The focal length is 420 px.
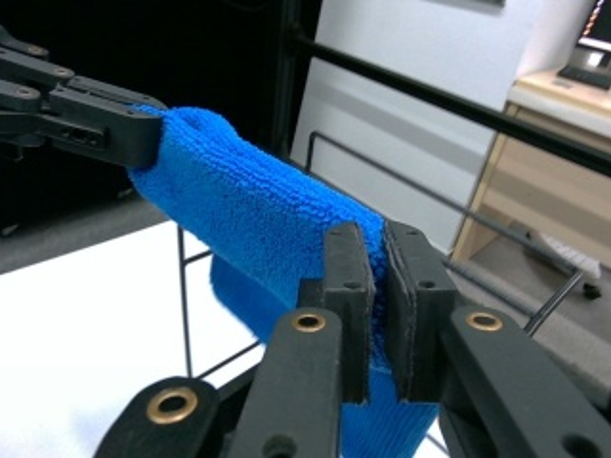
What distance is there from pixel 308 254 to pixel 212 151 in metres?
0.07

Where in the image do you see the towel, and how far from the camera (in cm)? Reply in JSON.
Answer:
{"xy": [256, 203], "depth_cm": 13.4}

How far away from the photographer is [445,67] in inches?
50.44

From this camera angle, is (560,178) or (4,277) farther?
(560,178)

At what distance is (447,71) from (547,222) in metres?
0.57

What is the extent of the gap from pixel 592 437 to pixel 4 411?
0.47 meters

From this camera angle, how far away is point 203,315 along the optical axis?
48.9 cm

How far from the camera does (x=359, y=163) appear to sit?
171.4 cm

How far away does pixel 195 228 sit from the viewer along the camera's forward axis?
16.9cm

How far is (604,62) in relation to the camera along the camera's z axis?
1.33 metres

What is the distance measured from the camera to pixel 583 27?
1.32m

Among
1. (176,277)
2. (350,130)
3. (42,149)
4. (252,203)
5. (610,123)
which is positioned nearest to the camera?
(252,203)

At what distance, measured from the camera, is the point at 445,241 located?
59.97 inches

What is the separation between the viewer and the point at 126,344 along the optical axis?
448 mm

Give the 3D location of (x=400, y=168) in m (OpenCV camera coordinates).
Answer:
(0.364, -0.231, 1.574)

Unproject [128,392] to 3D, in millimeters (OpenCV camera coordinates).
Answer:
(-167, 155, 405)

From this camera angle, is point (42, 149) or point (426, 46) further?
point (42, 149)

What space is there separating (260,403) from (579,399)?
40 millimetres
